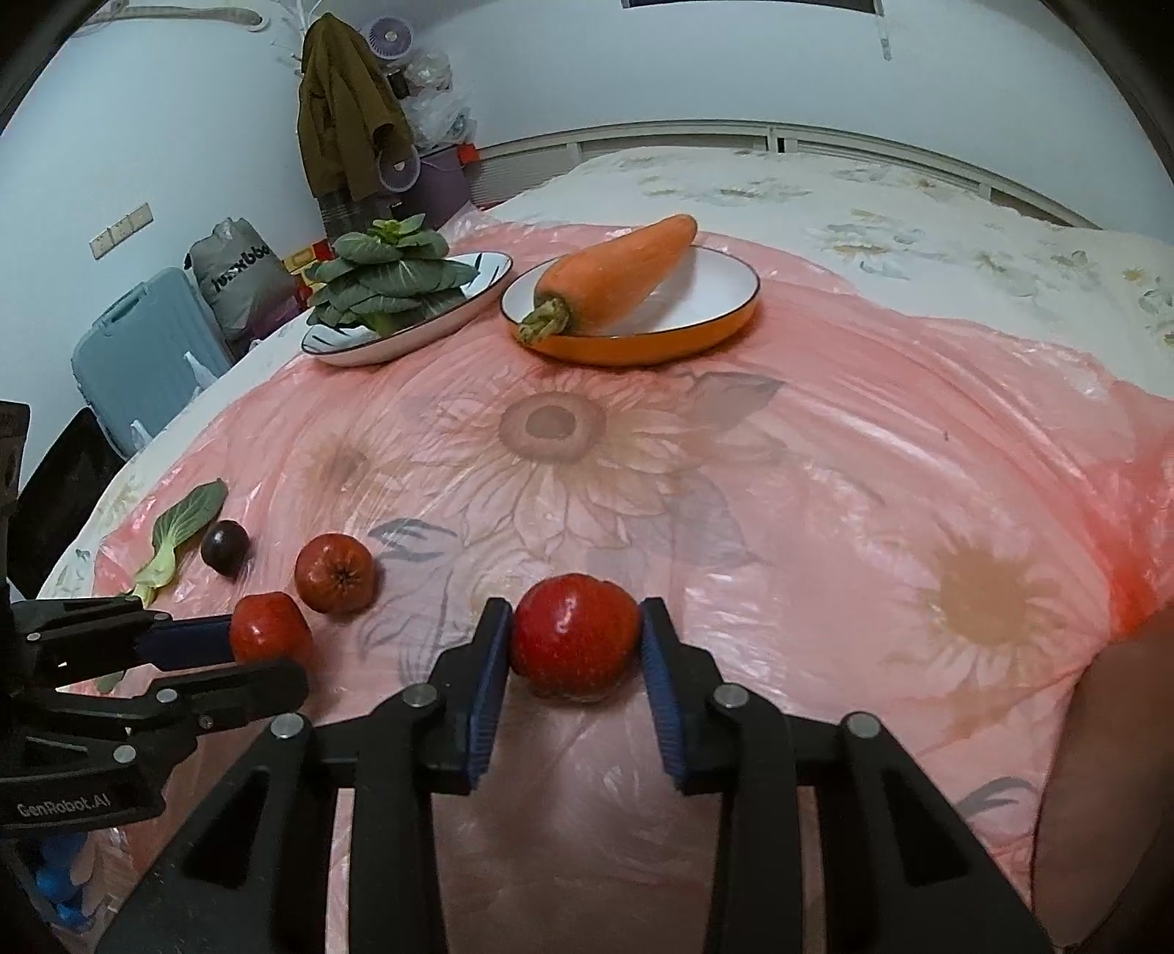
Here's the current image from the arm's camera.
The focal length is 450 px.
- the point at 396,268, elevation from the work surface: 4.9 cm.
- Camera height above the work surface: 12.5 cm.
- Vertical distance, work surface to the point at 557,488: 0.0 cm.
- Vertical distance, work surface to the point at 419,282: 3.4 cm.
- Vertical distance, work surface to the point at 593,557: 0.0 cm.
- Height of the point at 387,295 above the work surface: 3.7 cm.
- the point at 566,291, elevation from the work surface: 3.3 cm.
